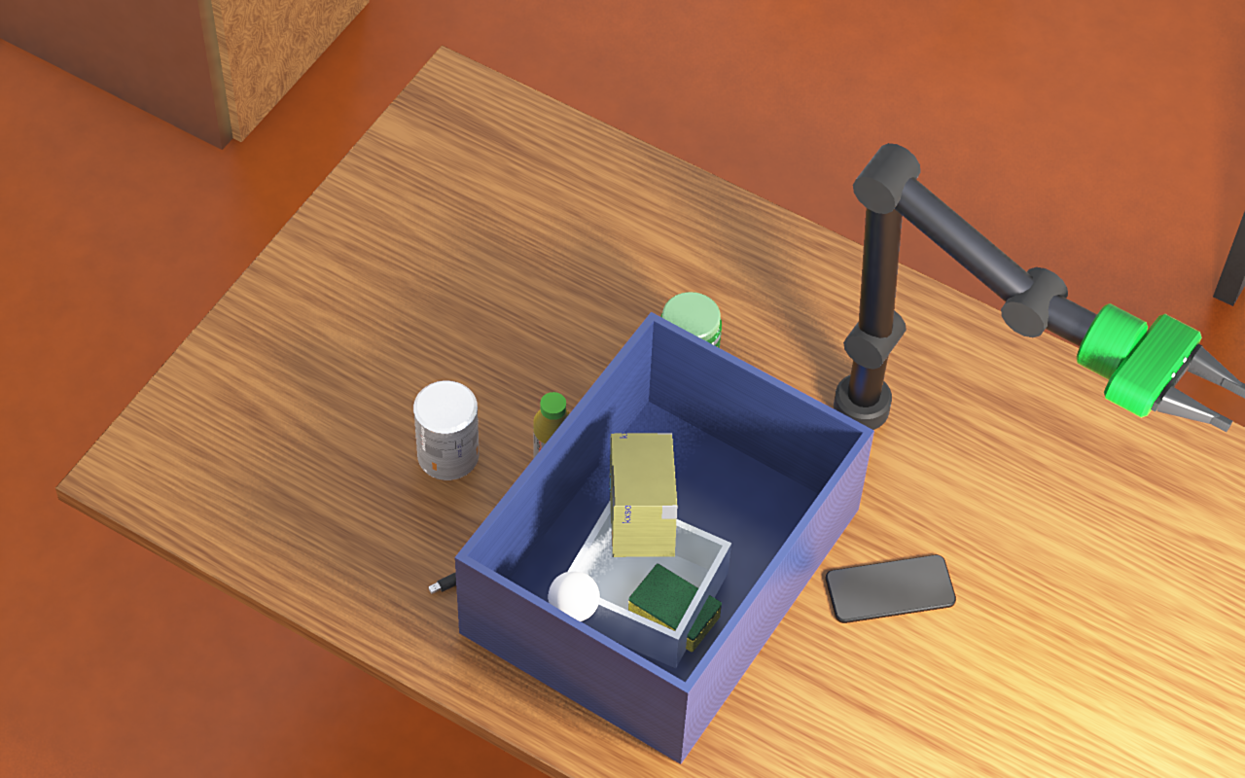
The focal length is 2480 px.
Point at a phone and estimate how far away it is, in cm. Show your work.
Location: (890, 588)
Endpoints: (830, 597), (950, 579)
Apparent size = √((950 - 830)² + (597 - 579)²) = 121 px
Physical size ≈ 14.4 cm
Depth = focal length × physical size / apparent size = 2480 × 14.4 / 121 = 295.1 cm
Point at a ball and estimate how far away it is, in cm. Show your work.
Location: (574, 594)
Endpoints: (553, 580), (596, 605)
Apparent size = √((596 - 553)² + (605 - 580)²) = 50 px
Physical size ≈ 5.5 cm
Depth = focal length × physical size / apparent size = 2480 × 5.5 / 50 = 272.8 cm
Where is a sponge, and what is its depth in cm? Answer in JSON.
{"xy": [672, 603], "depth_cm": 283.3}
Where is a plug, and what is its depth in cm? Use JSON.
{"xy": [444, 583], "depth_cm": 287.1}
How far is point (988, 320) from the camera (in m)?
3.121
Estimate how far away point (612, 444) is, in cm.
282.2
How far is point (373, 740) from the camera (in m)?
3.520
